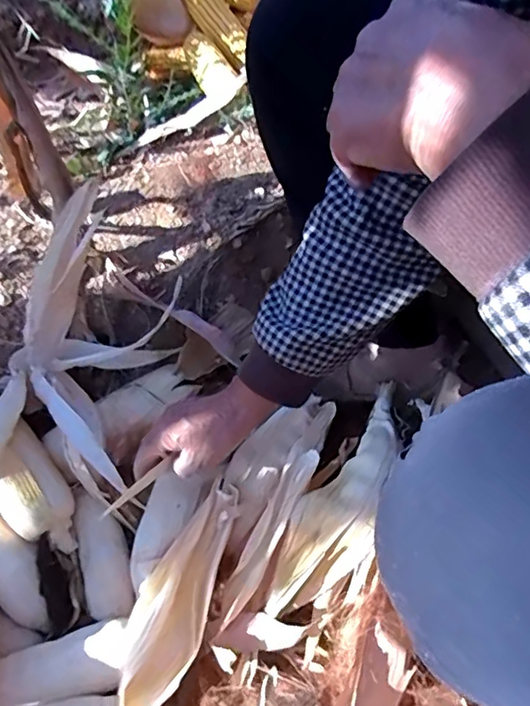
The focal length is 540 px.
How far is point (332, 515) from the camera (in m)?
0.507
